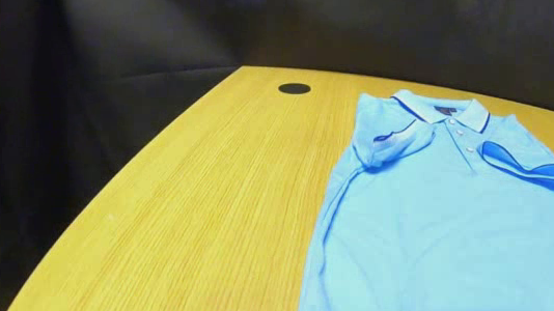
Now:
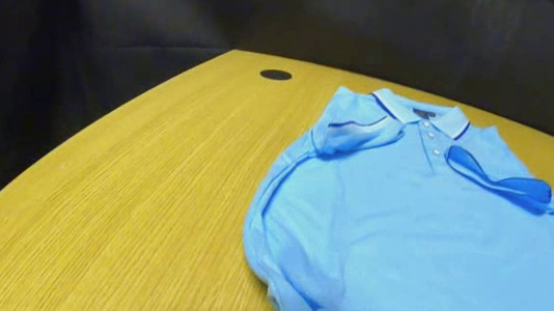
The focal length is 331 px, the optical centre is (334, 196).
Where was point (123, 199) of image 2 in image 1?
[191, 242]
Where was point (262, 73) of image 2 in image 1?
[280, 88]
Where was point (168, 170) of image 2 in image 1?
[226, 205]
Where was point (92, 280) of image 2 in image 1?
out of view
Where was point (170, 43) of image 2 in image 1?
[176, 67]
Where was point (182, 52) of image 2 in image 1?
[190, 75]
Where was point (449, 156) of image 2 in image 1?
[483, 151]
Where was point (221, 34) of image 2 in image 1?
[227, 52]
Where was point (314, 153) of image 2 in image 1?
[362, 168]
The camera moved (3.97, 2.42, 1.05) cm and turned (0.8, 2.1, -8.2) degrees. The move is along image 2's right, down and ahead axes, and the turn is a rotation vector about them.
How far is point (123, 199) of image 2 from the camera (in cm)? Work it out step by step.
In image 1: (191, 242)
Lens distortion: too large to triangulate
Estimated depth ≈ 22.0 cm
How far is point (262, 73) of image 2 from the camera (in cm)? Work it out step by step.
In image 1: (280, 88)
Lens distortion: too large to triangulate
Estimated depth ≈ 49.2 cm
